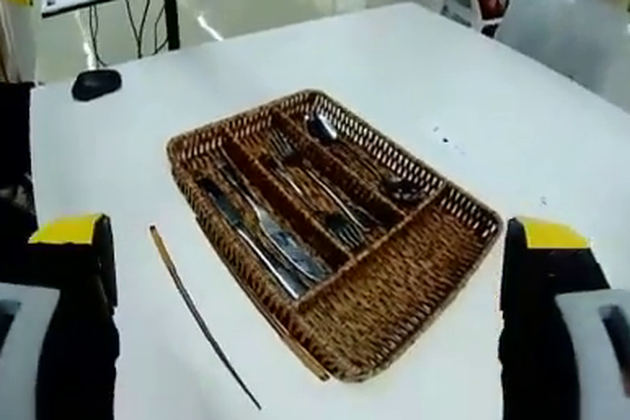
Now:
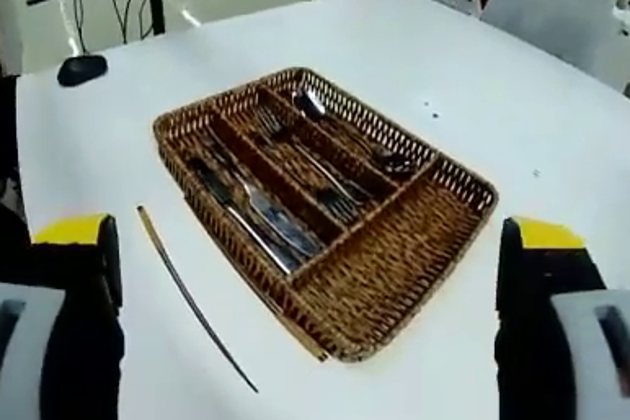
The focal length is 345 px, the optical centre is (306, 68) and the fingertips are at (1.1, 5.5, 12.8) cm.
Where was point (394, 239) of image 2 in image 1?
[399, 265]
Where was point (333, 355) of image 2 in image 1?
[335, 376]
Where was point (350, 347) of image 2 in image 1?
[351, 369]
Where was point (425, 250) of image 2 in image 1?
[428, 277]
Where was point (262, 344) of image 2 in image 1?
[268, 365]
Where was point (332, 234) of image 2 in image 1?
[339, 260]
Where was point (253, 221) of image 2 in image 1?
[263, 245]
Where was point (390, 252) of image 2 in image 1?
[395, 278]
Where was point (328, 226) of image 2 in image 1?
[336, 252]
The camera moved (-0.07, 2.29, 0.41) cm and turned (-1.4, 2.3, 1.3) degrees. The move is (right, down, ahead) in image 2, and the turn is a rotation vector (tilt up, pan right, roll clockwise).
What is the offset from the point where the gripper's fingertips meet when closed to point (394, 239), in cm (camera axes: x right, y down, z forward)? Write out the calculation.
In image 1: (399, 265)
Lens distortion: too large to triangulate
Depth by eye ≈ 33.1 cm
Right of the camera ≈ 9.4 cm
Down from the camera ≈ 18.5 cm
From the fingertips = (right, down, depth) − fingertips = (9.4, 18.5, 33.1) − (1.1, 5.5, 12.8) = (8.3, 13.0, 20.3) cm
Between the fingers? no
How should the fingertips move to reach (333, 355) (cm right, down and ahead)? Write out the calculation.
In image 1: (335, 376)
Lens distortion: too large to triangulate
Depth by eye ≈ 21.5 cm
Right of the camera ≈ 2.3 cm
Down from the camera ≈ 24.3 cm
From the fingertips = (right, down, depth) − fingertips = (2.3, 24.3, 21.5) − (1.1, 5.5, 12.8) = (1.2, 18.8, 8.7) cm
Between the fingers? no
